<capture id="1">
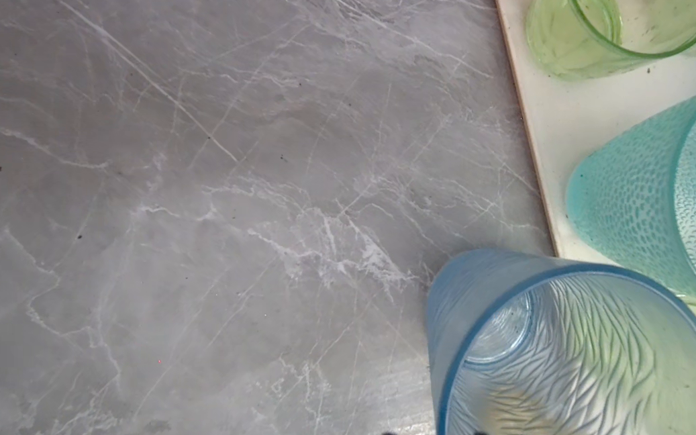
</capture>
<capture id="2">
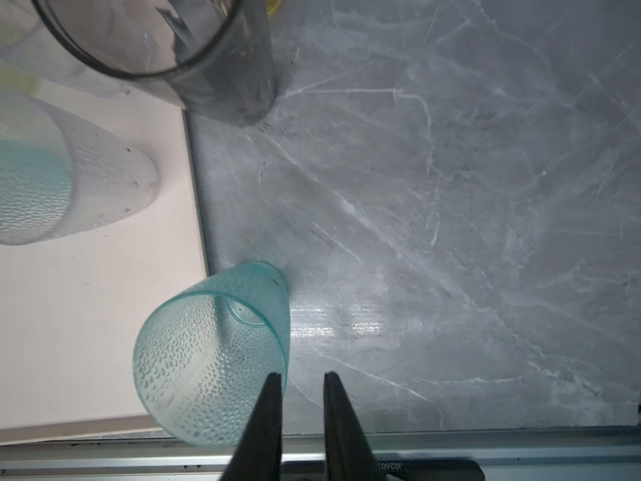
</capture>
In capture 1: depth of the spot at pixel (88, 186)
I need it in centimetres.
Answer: ~27.2 cm.
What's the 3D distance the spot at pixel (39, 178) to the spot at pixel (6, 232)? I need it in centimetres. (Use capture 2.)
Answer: ~3.4 cm.
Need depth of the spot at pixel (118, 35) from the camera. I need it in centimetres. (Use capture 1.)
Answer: ~26.8 cm.
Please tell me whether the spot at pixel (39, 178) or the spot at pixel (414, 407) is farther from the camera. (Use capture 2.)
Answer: The spot at pixel (414, 407).
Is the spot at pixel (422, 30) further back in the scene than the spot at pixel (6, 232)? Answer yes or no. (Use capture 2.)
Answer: Yes.
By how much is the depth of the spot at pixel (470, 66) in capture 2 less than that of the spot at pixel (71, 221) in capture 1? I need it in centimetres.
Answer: 4.6 cm.
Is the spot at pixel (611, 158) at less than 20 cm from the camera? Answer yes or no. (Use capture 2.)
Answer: No.
